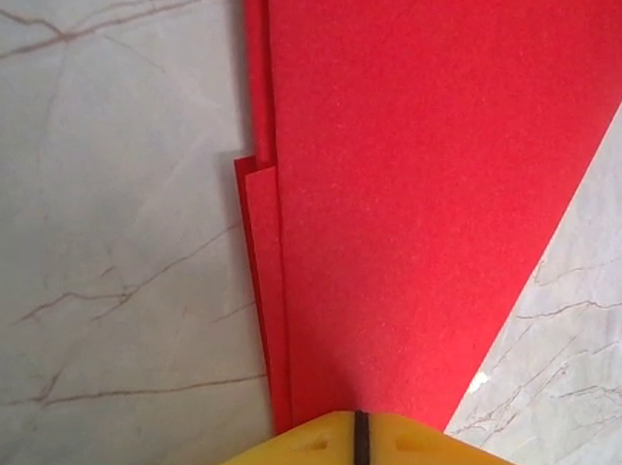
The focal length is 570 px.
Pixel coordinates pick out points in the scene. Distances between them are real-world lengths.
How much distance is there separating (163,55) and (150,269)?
2.5cm

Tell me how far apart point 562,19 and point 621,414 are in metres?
0.116

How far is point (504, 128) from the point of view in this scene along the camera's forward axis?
3.84 inches

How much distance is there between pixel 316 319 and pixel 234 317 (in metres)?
0.013

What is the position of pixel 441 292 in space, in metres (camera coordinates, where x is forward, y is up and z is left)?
(0.098, -0.010, -0.023)

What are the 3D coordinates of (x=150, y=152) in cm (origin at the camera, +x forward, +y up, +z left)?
(6.6, 0.9, 1.8)

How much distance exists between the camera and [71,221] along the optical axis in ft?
0.207

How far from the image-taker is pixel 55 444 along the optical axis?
0.223ft

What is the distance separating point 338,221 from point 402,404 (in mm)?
38

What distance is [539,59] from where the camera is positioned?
0.323 feet

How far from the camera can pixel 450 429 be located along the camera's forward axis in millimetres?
110

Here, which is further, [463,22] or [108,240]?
[463,22]

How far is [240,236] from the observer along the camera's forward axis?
75 mm

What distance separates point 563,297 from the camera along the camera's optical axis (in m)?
0.123

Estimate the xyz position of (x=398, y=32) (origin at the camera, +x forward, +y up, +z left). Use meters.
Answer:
(0.081, 0.029, -0.013)

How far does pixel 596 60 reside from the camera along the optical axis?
0.108 m

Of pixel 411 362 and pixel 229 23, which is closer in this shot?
pixel 229 23

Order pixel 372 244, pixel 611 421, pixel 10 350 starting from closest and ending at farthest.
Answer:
pixel 10 350 → pixel 372 244 → pixel 611 421

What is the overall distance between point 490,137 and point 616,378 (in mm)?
93

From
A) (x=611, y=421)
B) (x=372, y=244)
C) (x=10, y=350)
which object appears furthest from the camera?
(x=611, y=421)

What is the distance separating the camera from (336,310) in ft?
0.282

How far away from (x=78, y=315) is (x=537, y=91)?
84 millimetres
